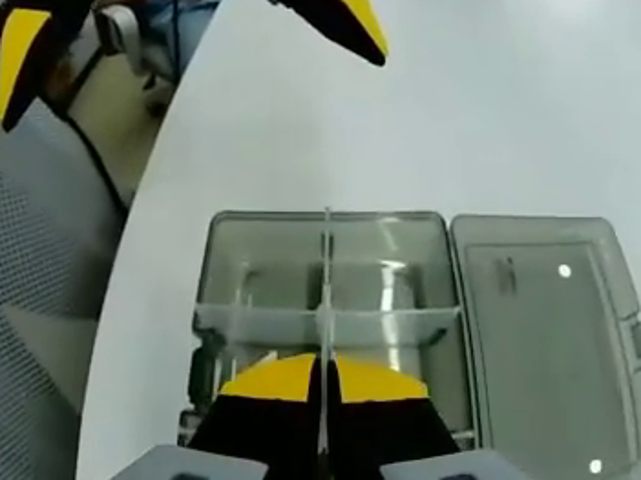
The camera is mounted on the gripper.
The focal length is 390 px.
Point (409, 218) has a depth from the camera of 18.3cm.
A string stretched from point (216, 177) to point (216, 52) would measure 17.1cm.
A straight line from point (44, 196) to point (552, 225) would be 30.1cm long.
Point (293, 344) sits 19.3cm from the camera.
